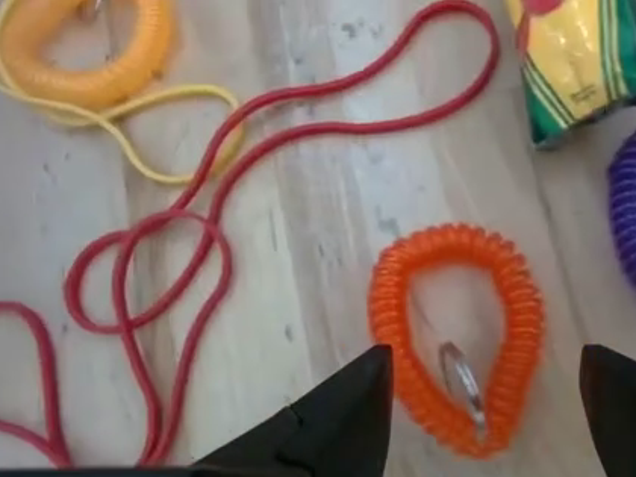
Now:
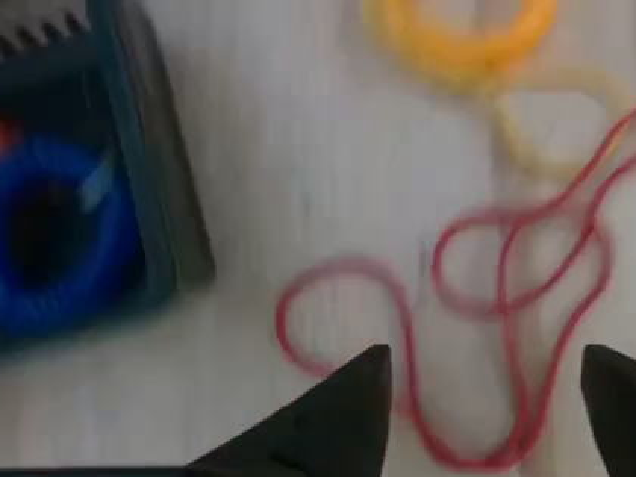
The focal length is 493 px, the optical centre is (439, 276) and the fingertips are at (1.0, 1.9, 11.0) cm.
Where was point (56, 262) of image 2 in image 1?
out of view
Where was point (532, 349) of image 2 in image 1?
[165, 359]
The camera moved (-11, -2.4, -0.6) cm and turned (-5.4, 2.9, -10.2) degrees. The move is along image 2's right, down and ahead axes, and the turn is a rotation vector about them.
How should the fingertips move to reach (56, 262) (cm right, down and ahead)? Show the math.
Same point in image 1: out of view, so can't triangulate
Estimated depth: about 13.6 cm
Right of the camera = (x - centre x) * depth / focal length = (56 - 439) * 13.6 / 493 = -10.6 cm
Down from the camera = (y - centre y) * depth / focal length = (262 - 276) * 13.6 / 493 = -0.4 cm
Offset = (right, down, depth) - fingertips = (-10.6, -0.4, 13.6) - (1.0, 1.9, 11.0) = (-11.6, -2.3, 2.6) cm
Between the fingers? no
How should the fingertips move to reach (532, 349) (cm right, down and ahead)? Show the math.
Same point in image 1: (165, 359)
Lens distortion: small
Corrected for the turn = (165, 359) rotated by (5.4, -2.9, 10.2) degrees = (127, 261)
Disparity in x = 127 - 532 = -405 px
Pixels from centre = 127 - 439 = -312 px
Depth = (focal length * move right - pixels from centre * move ahead) / disparity = (493 * (-11) - (-312) * (-0.6)) / (-405) = (-5423 - 187.2) / (-405) = -5610.2 / (-405) = 13.9 cm
Right of the camera = (x - centre x) * depth / focal length = (532 - 439) * 13.9 / 493 = 2.6 cm
Down from the camera = (y - centre y) * depth / focal length = (349 - 276) * 13.9 / 493 = 2.1 cm
Offset = (right, down, depth) - fingertips = (2.6, 2.1, 13.9) - (1.0, 1.9, 11.0) = (1.6, 0.2, 2.9) cm
Between the fingers? no
